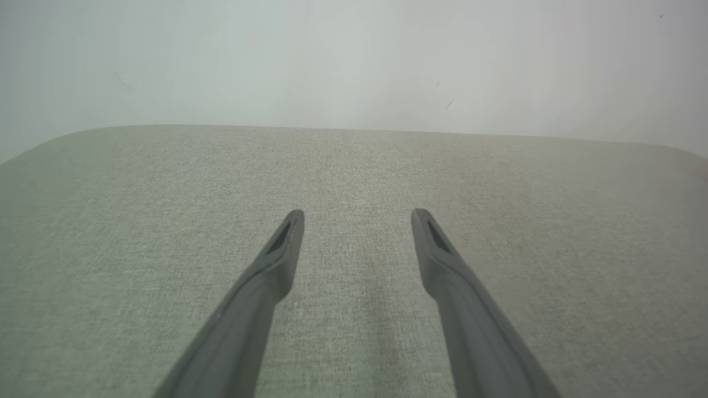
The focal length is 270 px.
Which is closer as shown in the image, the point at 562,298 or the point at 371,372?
the point at 371,372

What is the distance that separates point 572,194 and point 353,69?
0.392 meters

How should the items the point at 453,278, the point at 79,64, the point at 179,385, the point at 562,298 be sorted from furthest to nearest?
1. the point at 79,64
2. the point at 562,298
3. the point at 453,278
4. the point at 179,385

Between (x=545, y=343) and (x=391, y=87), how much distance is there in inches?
18.74

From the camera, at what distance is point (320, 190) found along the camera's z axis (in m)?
0.223

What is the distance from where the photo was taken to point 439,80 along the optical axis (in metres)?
0.502

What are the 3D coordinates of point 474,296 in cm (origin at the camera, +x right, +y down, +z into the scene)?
(3.1, 2.2, 6.8)

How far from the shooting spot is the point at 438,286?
80 millimetres

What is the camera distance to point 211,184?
0.223m

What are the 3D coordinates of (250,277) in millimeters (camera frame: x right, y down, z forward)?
(-30, 19, 75)

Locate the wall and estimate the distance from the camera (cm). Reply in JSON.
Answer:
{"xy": [354, 55], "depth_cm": 46.3}

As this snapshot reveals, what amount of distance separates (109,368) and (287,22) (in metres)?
0.491

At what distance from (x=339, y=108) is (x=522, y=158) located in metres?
0.335

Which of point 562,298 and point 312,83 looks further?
point 312,83

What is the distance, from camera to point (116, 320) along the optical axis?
0.129 metres

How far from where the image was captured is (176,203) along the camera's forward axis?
20.1cm

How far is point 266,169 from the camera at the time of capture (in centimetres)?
24.7

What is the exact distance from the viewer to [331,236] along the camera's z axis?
0.598ft
